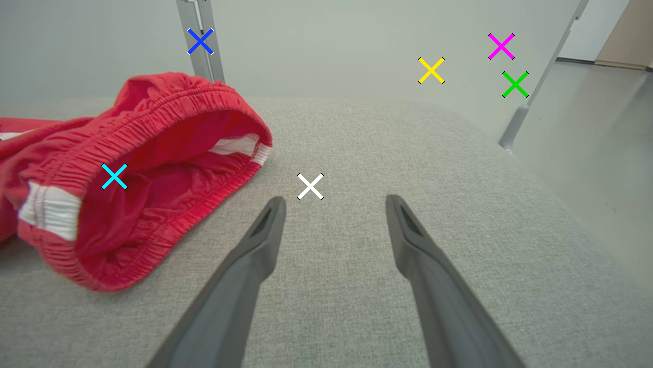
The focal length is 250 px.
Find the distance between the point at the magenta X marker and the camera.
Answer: around 69.0 centimeters
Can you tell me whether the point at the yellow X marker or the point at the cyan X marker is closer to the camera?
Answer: the point at the cyan X marker
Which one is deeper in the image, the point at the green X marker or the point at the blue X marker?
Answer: the point at the green X marker
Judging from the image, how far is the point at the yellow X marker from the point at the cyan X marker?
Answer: around 78.6 centimeters
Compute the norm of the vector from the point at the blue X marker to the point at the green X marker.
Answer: around 91.4 centimeters
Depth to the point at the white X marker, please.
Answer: around 23.9 centimeters
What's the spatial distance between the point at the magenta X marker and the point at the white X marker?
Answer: around 78.0 centimeters
